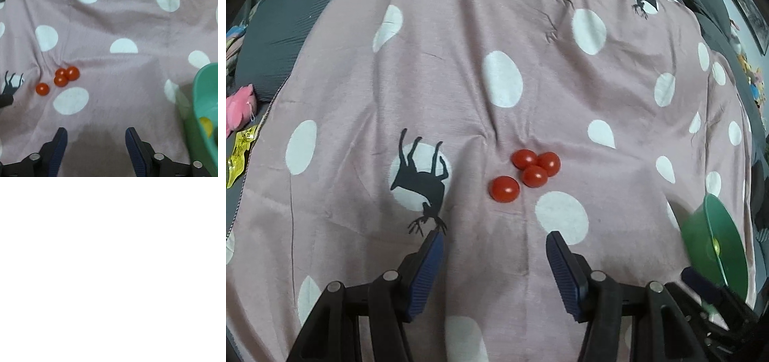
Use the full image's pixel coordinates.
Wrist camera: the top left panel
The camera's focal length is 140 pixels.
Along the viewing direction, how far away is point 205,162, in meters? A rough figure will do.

approximately 0.09 m

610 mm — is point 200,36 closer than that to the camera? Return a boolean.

true

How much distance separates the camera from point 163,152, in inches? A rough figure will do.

approximately 5 in

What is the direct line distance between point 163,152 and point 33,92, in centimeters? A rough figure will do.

approximately 27 cm

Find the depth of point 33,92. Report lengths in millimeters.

approximately 268 mm

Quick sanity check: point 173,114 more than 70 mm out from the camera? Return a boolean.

true

